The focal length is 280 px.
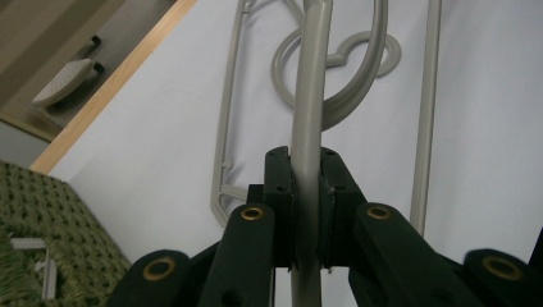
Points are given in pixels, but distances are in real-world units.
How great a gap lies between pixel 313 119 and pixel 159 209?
0.841 feet

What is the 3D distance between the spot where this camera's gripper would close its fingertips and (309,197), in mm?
30

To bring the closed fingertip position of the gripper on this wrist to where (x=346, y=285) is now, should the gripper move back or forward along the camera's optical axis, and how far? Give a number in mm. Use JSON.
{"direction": "forward", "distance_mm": 88}

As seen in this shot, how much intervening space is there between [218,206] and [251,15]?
279mm

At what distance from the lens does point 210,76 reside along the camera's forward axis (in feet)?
1.189

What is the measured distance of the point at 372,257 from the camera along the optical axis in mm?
60

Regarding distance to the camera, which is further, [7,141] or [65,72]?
[65,72]

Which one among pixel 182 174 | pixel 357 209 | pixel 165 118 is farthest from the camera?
pixel 165 118

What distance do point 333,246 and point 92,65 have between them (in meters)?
1.966

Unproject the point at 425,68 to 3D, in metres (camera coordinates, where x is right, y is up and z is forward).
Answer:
(0.134, 0.074, 0.241)

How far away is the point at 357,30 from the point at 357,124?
12.4cm

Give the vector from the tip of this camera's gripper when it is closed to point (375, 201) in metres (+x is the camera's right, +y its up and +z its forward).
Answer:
(0.073, -0.031, 0.107)

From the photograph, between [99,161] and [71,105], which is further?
[71,105]

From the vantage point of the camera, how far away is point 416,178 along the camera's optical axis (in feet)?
0.685

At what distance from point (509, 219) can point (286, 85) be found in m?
0.225

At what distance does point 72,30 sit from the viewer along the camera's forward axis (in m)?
1.180

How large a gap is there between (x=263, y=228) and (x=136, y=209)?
0.933 ft

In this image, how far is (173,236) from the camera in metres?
0.272

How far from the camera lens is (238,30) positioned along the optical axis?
1.177 ft

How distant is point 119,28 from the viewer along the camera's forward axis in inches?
72.27

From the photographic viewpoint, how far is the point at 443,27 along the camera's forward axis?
0.270 meters

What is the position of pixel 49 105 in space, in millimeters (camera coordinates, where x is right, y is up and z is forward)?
(-1287, 275, 1591)

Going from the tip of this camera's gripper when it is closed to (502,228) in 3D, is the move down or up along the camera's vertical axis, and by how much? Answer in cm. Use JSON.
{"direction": "down", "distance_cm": 4.3}

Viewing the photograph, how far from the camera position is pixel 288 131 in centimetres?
28.0

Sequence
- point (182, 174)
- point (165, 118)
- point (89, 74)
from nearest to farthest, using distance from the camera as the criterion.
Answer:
1. point (182, 174)
2. point (165, 118)
3. point (89, 74)

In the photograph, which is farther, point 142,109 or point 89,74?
point 89,74

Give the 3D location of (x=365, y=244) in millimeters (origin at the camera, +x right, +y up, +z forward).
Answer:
(21, -21, 63)
